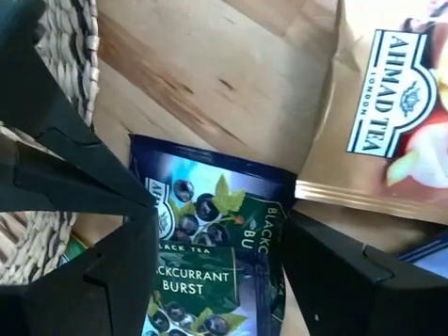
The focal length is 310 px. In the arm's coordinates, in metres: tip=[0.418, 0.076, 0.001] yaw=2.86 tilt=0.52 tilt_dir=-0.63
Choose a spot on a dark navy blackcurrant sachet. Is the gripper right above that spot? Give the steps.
Dark navy blackcurrant sachet: at (211, 251)
Spot straight below the gripper: (224, 219)
Error right in the image ≈ -0.003 m
Error up in the image ≈ -0.011 m
Image right, in the arm's axes = (cos(yaw), sin(yaw)) = (cos(2.86), sin(2.86)) = (-0.961, 0.278)
Image up, in the arm's axes = (-sin(yaw), cos(yaw)) = (-0.278, -0.961)
Move = error right * image right + error up * image up = -0.003 * (-0.961, 0.278) + (-0.011) * (-0.278, -0.961) = (0.006, 0.010) m
Target = tip + move = (0.418, 0.076) + (0.006, 0.010) = (0.424, 0.086) m
Length of the move = sqrt(0.006^2 + 0.010^2) = 0.012 m
Lined up (within 0.02 m)? 0.012 < 0.02, so yes
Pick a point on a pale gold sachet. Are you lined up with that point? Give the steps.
Pale gold sachet: at (409, 109)
Spot straight below the gripper: (224, 219)
Error right in the image ≈ 0.051 m
Error up in the image ≈ 0.039 m
Image right, in the arm's axes = (cos(yaw), sin(yaw)) = (cos(2.86), sin(2.86)) = (-0.961, 0.278)
Image up, in the arm's axes = (-sin(yaw), cos(yaw)) = (-0.278, -0.961)
Move = error right * image right + error up * image up = 0.051 * (-0.961, 0.278) + 0.039 * (-0.278, -0.961) = (-0.060, -0.023) m
Target = tip + move = (0.418, 0.076) + (-0.060, -0.023) = (0.358, 0.053) m
Length of the move = sqrt((-0.060)^2 + (-0.023)^2) = 0.064 m
Lined up (within 0.02 m)? 0.064 >= 0.02, so no
